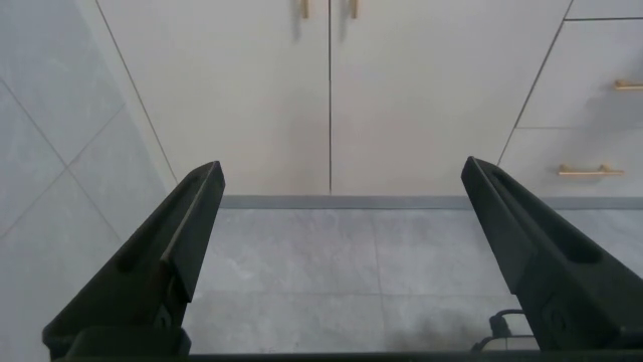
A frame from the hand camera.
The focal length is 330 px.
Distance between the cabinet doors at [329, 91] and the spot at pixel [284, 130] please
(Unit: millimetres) The distance from the cabinet doors at [329, 91] to the spot at pixel [284, 130] is 140 mm.
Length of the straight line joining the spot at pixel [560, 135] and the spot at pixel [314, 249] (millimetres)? The direct distance between the spot at pixel [560, 135] and the spot at pixel [314, 249] works out to 654 mm.
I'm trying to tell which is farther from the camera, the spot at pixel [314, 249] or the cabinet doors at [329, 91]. Looking at the spot at pixel [314, 249] and the cabinet doors at [329, 91], the one further back is the spot at pixel [314, 249].
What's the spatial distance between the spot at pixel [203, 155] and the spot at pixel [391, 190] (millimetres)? Between the spot at pixel [203, 155] and the spot at pixel [391, 190], the distance is 487 mm.
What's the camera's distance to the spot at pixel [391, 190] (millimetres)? The estimated depth of the spot at pixel [391, 190] from the camera is 877 mm.
